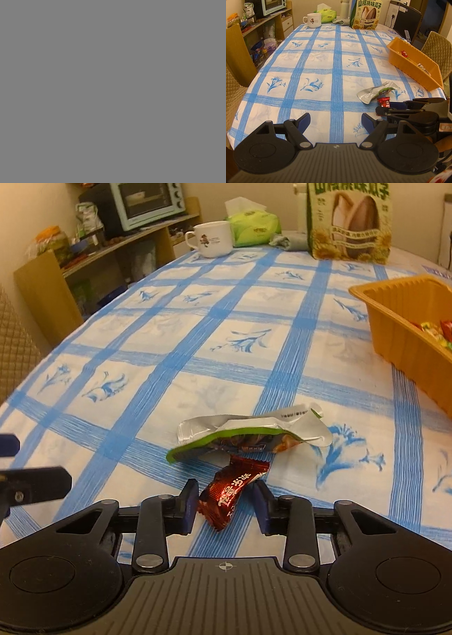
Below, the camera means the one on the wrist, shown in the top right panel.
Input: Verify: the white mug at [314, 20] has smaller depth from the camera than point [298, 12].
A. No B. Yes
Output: B.
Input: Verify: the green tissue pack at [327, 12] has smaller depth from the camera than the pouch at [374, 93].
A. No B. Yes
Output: A.
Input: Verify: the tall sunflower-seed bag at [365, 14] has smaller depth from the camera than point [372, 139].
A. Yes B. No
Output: B.
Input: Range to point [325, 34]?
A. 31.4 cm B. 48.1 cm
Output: B.
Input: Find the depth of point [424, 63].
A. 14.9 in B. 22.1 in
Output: A.
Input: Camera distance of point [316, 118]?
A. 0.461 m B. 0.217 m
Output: B.
